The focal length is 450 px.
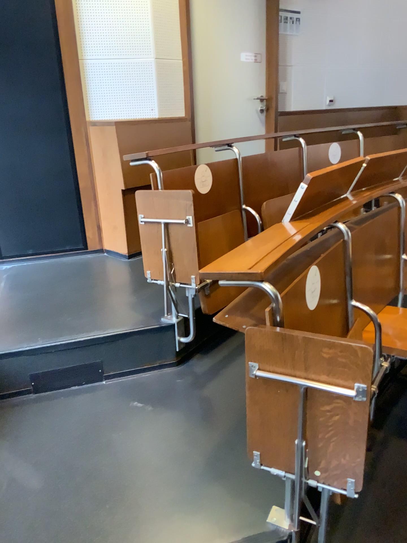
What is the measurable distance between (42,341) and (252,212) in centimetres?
118

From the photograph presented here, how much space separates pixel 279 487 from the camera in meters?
1.40

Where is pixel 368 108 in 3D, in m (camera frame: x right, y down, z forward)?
(1.64, -1.55, 4.43)

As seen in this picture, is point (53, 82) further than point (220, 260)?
Yes

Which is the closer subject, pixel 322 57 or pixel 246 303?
pixel 246 303

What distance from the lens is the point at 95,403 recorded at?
6.25ft

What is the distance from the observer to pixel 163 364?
2.15 metres

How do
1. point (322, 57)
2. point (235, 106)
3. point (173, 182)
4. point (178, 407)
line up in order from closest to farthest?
1. point (178, 407)
2. point (173, 182)
3. point (235, 106)
4. point (322, 57)

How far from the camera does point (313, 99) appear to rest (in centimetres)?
408

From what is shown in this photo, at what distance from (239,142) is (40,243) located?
1.77 metres

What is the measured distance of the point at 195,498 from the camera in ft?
4.60

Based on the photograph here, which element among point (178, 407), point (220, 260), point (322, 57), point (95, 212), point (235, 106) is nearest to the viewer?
point (220, 260)

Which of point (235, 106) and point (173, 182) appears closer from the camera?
point (173, 182)

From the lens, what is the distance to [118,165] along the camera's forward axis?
287 cm

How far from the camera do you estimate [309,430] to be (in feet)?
3.69

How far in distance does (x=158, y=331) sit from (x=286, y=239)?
3.16ft

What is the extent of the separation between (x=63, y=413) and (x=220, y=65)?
275 centimetres

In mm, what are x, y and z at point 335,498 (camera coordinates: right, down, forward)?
(469, 826, 1596)

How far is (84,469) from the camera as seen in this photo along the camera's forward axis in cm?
155

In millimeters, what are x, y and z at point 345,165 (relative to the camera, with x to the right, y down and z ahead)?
(571, -400, 1798)

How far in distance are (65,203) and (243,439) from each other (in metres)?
2.05

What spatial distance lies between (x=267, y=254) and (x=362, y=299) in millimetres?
885

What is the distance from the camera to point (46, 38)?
8.89 feet
